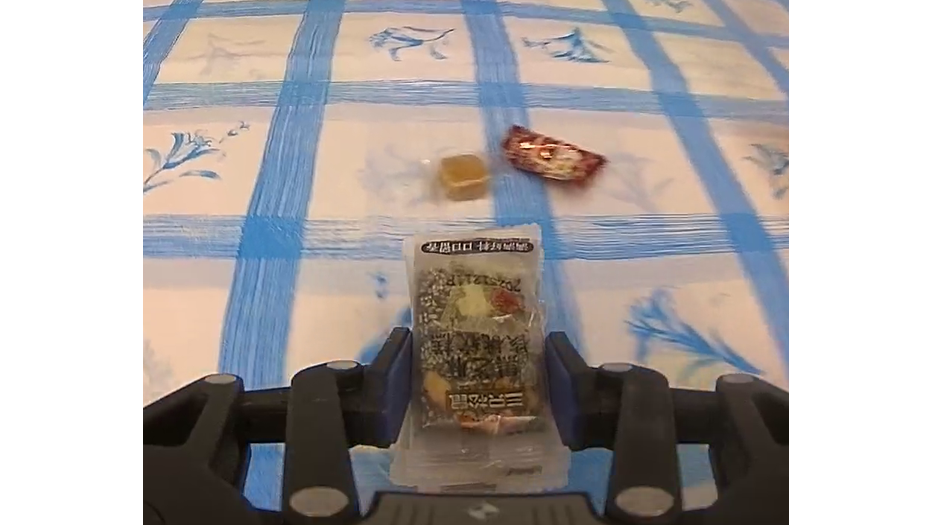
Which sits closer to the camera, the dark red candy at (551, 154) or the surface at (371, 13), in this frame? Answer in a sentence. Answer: Of the two, the dark red candy at (551, 154) and the surface at (371, 13), the one nearest the camera is the dark red candy at (551, 154).
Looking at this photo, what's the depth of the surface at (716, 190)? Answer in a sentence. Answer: The surface at (716, 190) has a depth from the camera of 289mm.
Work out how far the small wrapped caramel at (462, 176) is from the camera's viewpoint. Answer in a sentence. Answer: The small wrapped caramel at (462, 176) is at a depth of 263mm.
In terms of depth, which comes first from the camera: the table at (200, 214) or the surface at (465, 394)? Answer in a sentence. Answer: Of the table at (200, 214) and the surface at (465, 394), the camera is closer to the surface at (465, 394).
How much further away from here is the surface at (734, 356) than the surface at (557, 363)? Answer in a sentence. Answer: The surface at (734, 356) is farther from the camera than the surface at (557, 363) by 99mm.
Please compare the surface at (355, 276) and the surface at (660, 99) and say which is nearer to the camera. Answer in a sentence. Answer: In the depth comparison of the surface at (355, 276) and the surface at (660, 99), the closer one is the surface at (355, 276).
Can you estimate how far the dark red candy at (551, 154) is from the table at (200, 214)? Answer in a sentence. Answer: From the table at (200, 214) to the dark red candy at (551, 154) it is 175mm.
